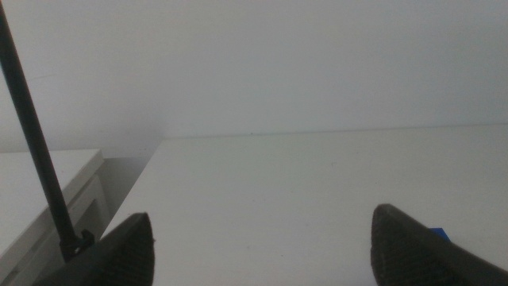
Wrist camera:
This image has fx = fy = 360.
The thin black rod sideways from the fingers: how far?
Left: 261 millimetres
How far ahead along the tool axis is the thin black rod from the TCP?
290 millimetres
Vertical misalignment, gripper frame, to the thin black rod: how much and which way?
Up: 12 millimetres
